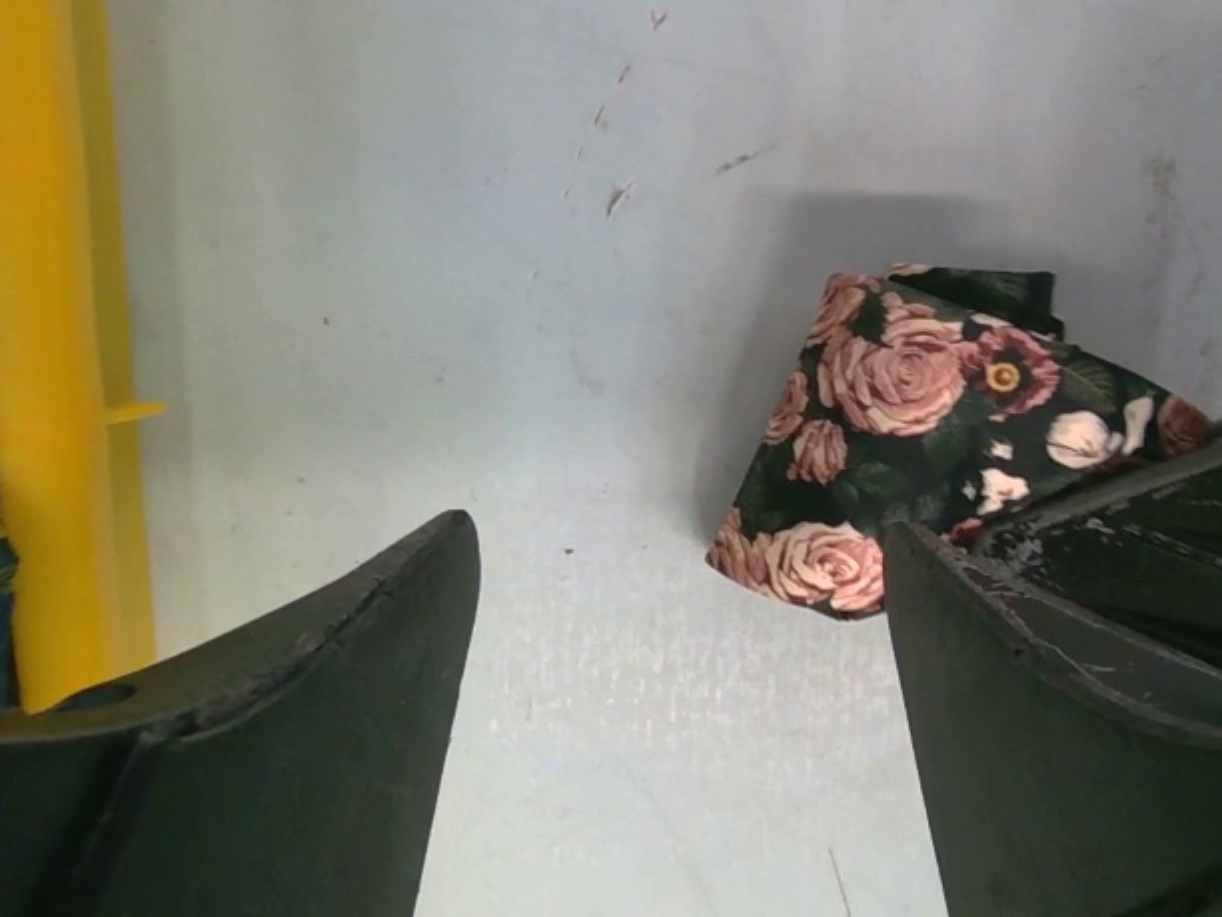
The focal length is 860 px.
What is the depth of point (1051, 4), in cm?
22.5
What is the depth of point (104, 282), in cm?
17.3
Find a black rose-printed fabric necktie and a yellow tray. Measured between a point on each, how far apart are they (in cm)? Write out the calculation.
Black rose-printed fabric necktie: pixel (953, 416), depth ≈ 18.1 cm
Yellow tray: pixel (30, 58), depth ≈ 12.5 cm
Offset across the image ≈ 16.1 cm
Depth offset = 18.1 - 12.5 = 5.6 cm
Straight-line distance = √(offset across the image² + depth offset²) = √(16.1² + 5.6²) = 17.0 cm
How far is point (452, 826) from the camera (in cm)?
21.8
